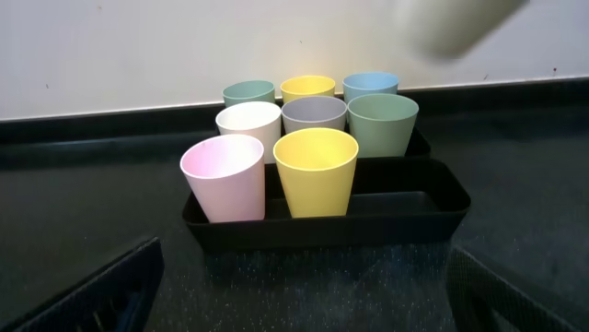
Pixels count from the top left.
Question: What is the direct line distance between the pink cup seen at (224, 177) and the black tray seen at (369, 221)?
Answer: approx. 13 centimetres

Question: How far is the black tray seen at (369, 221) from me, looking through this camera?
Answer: approx. 26 centimetres

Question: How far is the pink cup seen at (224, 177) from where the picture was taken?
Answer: approx. 24 centimetres

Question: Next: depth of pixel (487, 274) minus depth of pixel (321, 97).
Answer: approx. -29 centimetres

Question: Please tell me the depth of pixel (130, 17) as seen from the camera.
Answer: approx. 43 centimetres

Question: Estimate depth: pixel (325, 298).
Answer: approx. 24 centimetres

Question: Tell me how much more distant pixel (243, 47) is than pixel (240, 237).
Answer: approx. 17 centimetres

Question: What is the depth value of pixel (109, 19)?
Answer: approx. 43 centimetres

